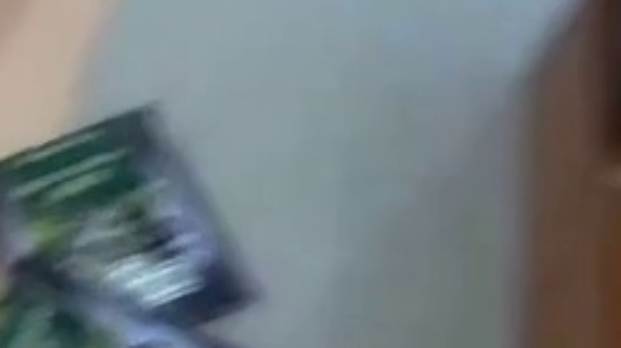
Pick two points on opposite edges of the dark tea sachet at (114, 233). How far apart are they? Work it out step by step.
Real size ≈ 5.3 cm
Edge pixels: (51, 268), (197, 188)
Apparent size = √((197 − 51)² + (268 − 188)²) = 166 px
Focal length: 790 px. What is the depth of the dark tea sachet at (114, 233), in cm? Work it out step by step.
Depth = focal length × real size ÷ apparent size = 790 × 5.3 ÷ 166 = 25.2 cm
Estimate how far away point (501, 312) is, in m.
0.247
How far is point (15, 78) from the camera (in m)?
0.264
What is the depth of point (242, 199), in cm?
25.3
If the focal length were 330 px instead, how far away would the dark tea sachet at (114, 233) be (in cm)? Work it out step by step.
Depth = focal length × real size ÷ apparent size = 330 × 5.3 ÷ 166 = 10.5 cm
